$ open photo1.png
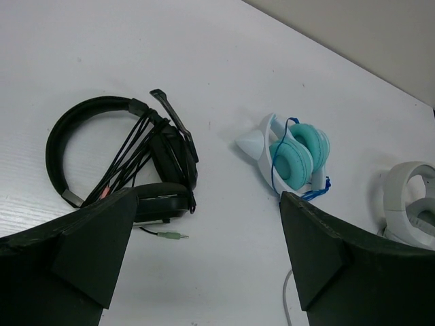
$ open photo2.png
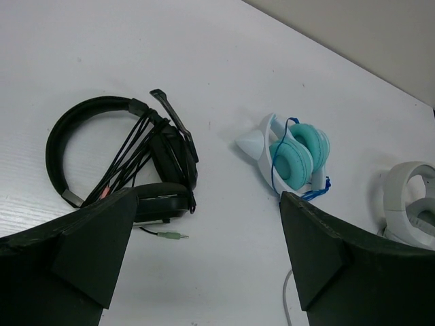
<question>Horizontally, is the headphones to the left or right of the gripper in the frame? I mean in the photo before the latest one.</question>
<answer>right</answer>
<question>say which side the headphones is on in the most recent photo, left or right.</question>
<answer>right</answer>
